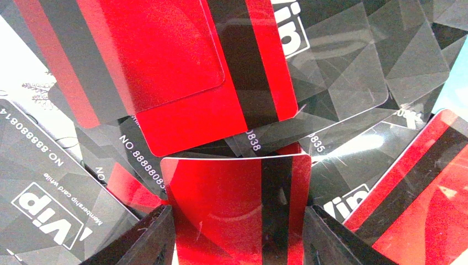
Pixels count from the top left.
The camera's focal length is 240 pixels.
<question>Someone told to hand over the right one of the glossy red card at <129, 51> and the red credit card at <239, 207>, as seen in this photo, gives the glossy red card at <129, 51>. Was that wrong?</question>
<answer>yes</answer>
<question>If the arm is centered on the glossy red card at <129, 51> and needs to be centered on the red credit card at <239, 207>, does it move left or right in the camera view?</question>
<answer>right</answer>
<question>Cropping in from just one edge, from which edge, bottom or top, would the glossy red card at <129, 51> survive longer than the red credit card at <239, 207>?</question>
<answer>bottom</answer>
